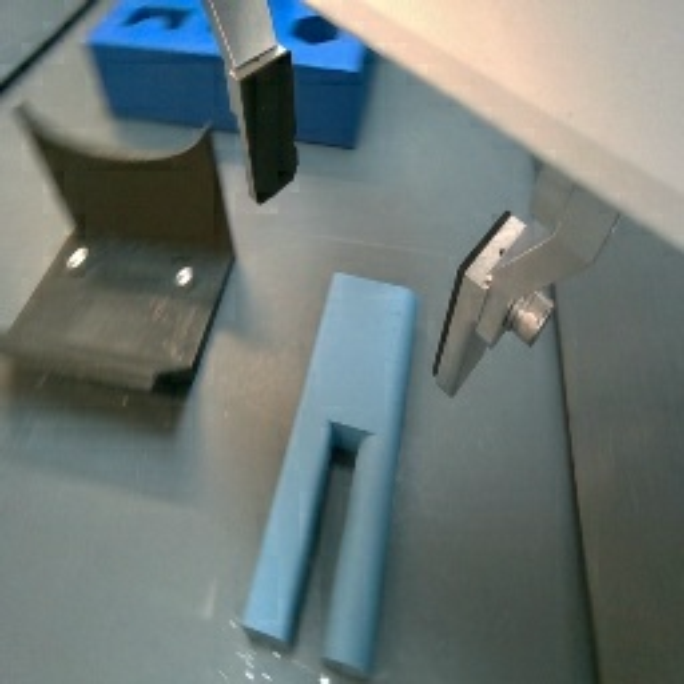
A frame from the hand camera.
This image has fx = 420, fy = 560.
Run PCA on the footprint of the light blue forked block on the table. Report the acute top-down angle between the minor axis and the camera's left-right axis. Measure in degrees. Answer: 14°
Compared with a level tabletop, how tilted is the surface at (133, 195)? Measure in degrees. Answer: 90°
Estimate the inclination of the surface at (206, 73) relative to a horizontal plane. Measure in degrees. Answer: 90°
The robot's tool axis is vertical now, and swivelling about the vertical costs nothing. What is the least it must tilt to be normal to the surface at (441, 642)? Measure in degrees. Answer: 0°
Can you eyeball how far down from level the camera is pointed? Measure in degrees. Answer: 52°
